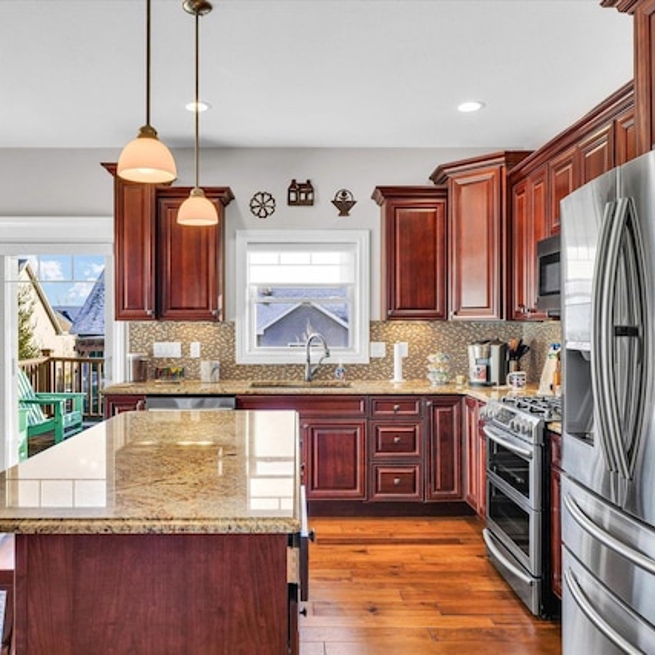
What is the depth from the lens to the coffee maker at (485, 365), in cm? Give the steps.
Edges: (487, 340), (487, 385)
Physical size parallel to the image plane ≈ 32.5 cm
Size in the image = 385 - 340 = 45 px
Focal length ≈ 600 px
Depth = focal length × physical size / size in the image = 600 × 32.5 / 45 = 433.3 cm
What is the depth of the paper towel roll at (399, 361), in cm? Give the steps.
Edges: (400, 341), (399, 383)
Physical size parallel to the image plane ≈ 32.5 cm
Size in the image = √((400 - 399)² + (383 - 341)²) = 42 px
Depth = focal length × physical size / size in the image = 600 × 32.5 / 42 = 464.3 cm
